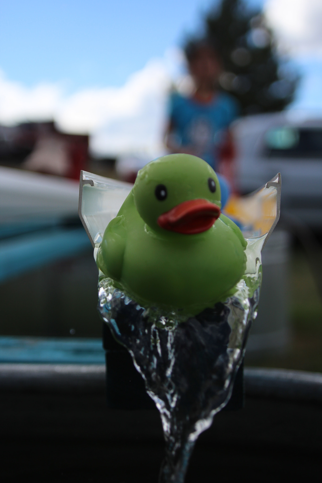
(1) Order the green rubber duck at (174, 238) and the black base block at (133, 382) by distance to the camera: which is closest?
Solution: the green rubber duck
(2) Can you estimate how far the black base block at (133, 382) is from the spot at (143, 295)?
Solution: approx. 3 inches
(3) Check: the spot at (27, 411) nearer than 40 inches to camera? True or false?
Solution: true
